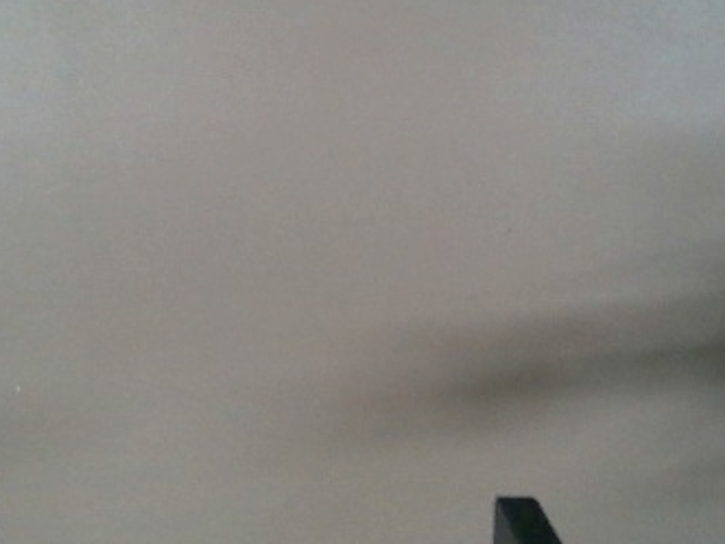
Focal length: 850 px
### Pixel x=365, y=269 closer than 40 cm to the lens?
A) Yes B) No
B) No

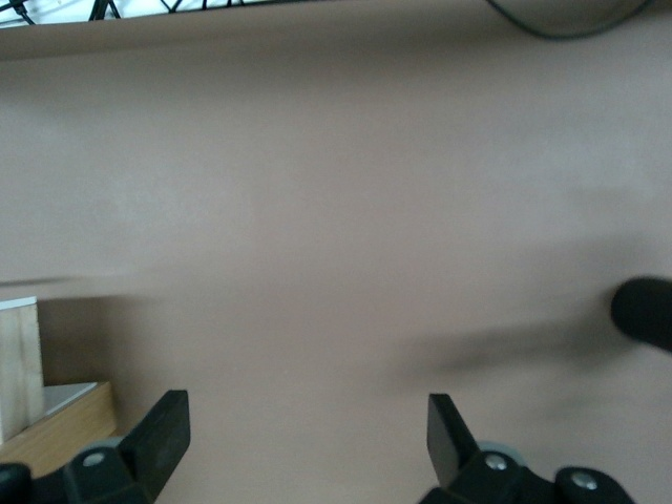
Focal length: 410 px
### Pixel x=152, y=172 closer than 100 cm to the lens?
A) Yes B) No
A) Yes

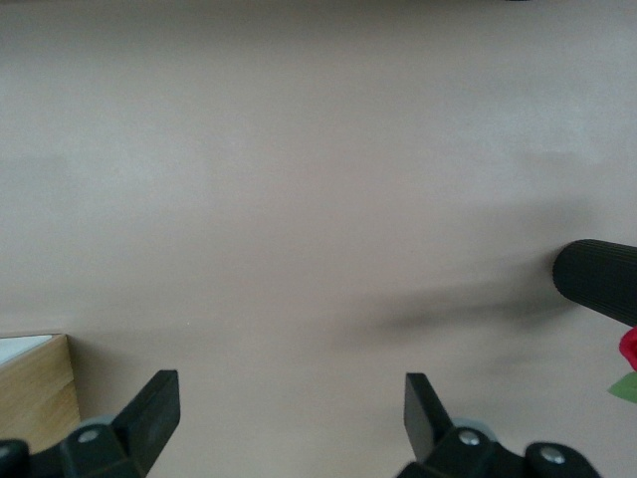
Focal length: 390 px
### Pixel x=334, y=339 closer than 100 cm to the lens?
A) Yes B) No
A) Yes

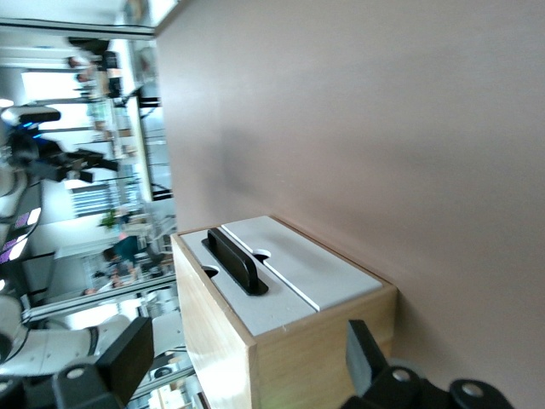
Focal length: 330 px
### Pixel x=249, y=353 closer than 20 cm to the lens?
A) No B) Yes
A) No

